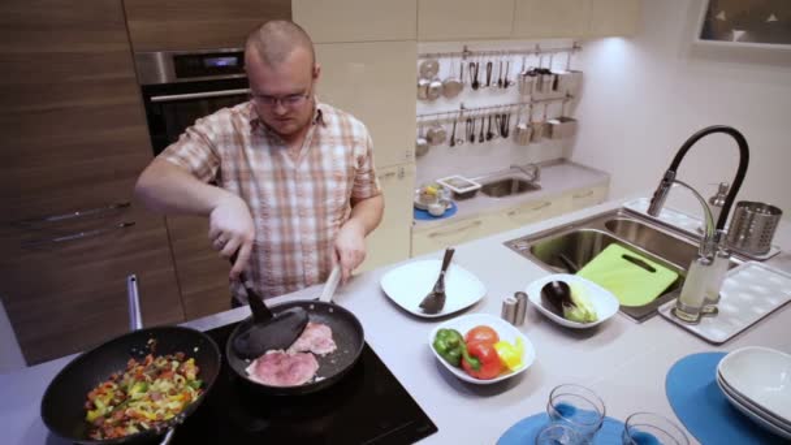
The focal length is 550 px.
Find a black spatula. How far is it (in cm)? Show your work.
Position in the image: (268, 327)
Endpoints: (233, 344), (306, 311)
Apparent span = √((306 − 233)² + (344 − 311)²) = 80 px
Actual span ≈ 15.1 cm
Depth = focal length × actual span ÷ apparent span = 550 × 15.1 ÷ 80 = 103.8 cm
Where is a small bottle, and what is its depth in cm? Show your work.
Position in the image: (716, 281)
Endpoints: (707, 314), (723, 238)
Apparent span = √((723 − 707)² + (314 − 238)²) = 78 px
Actual span ≈ 17.0 cm
Depth = focal length × actual span ÷ apparent span = 550 × 17.0 ÷ 78 = 119.9 cm
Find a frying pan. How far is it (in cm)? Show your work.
Position in the image: (328, 362)
Endpoints: (240, 377), (359, 322)
Apparent span = √((359 − 240)² + (377 − 322)²) = 131 px
Actual span ≈ 25.6 cm
Depth = focal length × actual span ÷ apparent span = 550 × 25.6 ÷ 131 = 107.5 cm
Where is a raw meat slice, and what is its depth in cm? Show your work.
Position in the image: (282, 368)
Endpoints: (246, 370), (318, 367)
Apparent span = √((318 − 246)² + (370 − 367)²) = 72 px
Actual span ≈ 12.7 cm
Depth = focal length × actual span ÷ apparent span = 550 × 12.7 ÷ 72 = 97.0 cm
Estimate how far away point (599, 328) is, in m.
1.16
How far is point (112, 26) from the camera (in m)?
1.50
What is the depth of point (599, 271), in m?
1.44
